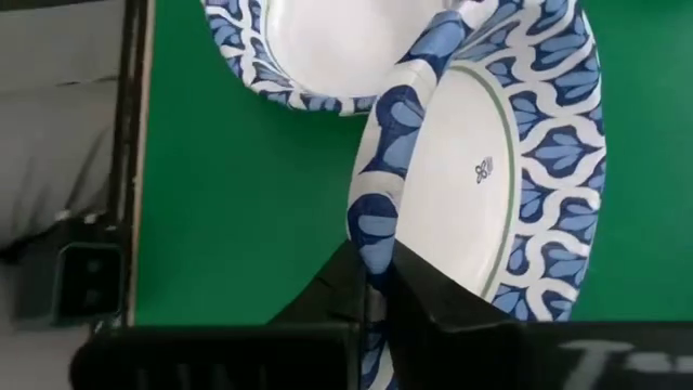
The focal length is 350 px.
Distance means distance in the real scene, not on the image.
Q: how far away is the spot at 235,21 from the spot at 507,81
Reply in plain English.
A: Looks like 0.184 m.
Q: How far off is the spot at 121,207 from the spot at 65,44? Reply in plain English.
A: They're about 0.160 m apart.
Q: Which one's nearer, the spot at 121,207 or the spot at 507,81? Reply in plain English.
A: Closer: the spot at 507,81
Q: which is deeper the spot at 559,212 or the spot at 65,44
Reply in plain English.
A: The more distant is the spot at 65,44.
Q: closest to cam between the spot at 235,21 and the spot at 407,99? Reply in plain English.
A: The nearer one is the spot at 407,99.
